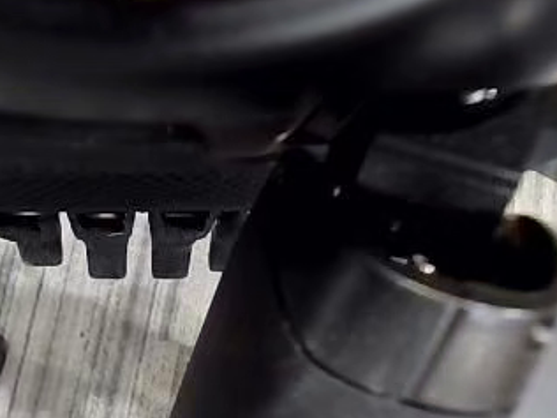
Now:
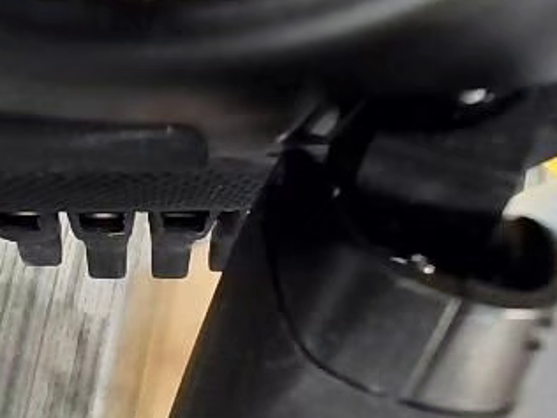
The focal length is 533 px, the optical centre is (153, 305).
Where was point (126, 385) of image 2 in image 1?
out of view
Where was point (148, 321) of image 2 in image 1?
hidden
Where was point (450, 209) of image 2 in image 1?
on the gripper
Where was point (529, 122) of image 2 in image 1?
on the gripper
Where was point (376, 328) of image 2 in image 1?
on the gripper
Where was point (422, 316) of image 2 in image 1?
on the gripper
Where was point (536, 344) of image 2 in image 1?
on the gripper
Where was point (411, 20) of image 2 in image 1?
on the gripper
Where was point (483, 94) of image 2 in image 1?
on the gripper
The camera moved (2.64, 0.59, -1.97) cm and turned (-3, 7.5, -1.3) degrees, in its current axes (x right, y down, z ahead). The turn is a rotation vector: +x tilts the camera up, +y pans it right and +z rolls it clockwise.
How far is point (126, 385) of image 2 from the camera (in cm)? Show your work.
In image 1: out of view, so can't triangulate
Estimated depth: about 54.5 cm
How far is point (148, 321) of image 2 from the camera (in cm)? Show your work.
In image 1: hidden, so can't triangulate
Estimated depth: about 54.3 cm
